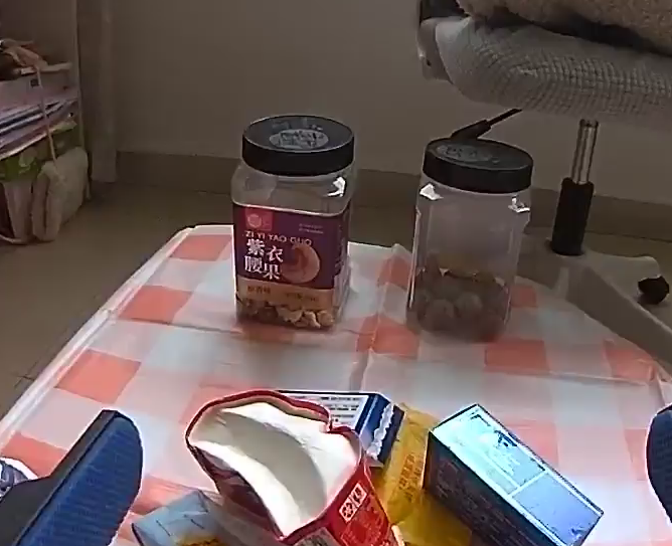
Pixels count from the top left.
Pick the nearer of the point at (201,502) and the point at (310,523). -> the point at (310,523)
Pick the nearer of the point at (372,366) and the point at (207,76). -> the point at (372,366)
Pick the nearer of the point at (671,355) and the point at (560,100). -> the point at (560,100)
